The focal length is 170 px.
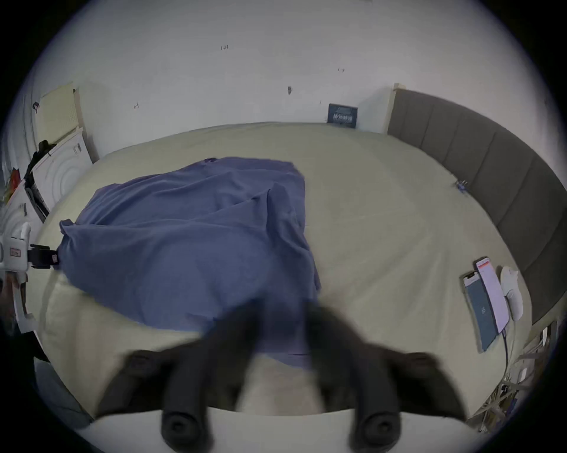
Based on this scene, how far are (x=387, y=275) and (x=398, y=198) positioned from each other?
184 mm

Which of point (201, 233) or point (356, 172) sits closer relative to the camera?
point (201, 233)

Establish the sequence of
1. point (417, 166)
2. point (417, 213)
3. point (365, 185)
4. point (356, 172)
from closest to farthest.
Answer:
point (417, 213)
point (365, 185)
point (356, 172)
point (417, 166)

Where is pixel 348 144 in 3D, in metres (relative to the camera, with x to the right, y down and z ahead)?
(0.209, -0.267, 0.479)

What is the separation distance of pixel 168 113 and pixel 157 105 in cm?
11.3

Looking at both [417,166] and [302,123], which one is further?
[302,123]

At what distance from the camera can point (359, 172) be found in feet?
1.117

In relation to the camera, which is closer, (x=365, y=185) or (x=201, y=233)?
(x=201, y=233)

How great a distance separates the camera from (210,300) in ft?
0.476

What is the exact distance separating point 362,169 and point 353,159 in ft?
0.192

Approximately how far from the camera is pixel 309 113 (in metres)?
0.774

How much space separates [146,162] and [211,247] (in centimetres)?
54.3

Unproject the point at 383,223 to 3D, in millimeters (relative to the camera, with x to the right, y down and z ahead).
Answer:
(156, -6, 233)

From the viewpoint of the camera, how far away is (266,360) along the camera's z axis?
0.359ft

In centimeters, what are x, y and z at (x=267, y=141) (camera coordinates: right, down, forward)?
(-5.1, -26.9, 48.4)

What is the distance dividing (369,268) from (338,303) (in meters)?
0.062

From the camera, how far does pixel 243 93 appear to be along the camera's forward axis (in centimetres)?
69.7

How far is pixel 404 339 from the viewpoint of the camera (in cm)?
12.1

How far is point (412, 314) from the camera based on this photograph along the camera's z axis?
13.8cm

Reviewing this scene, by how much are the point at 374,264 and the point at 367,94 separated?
0.967 m

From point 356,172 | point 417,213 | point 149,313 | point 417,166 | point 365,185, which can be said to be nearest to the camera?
point 149,313

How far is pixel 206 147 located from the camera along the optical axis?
0.475m

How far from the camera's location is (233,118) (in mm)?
799
